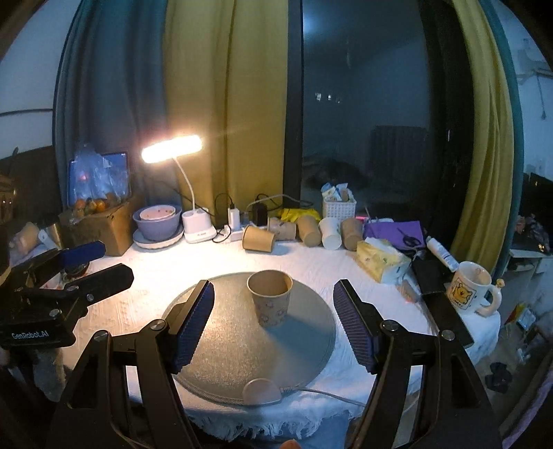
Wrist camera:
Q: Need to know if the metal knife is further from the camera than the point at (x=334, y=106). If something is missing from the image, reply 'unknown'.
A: unknown
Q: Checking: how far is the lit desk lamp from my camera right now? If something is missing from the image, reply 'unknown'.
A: From where the picture was taken, the lit desk lamp is about 46.2 cm away.
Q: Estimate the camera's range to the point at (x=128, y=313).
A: The scene depth at the point at (x=128, y=313) is 32.9 cm.
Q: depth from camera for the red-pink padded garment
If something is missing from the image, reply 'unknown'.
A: unknown
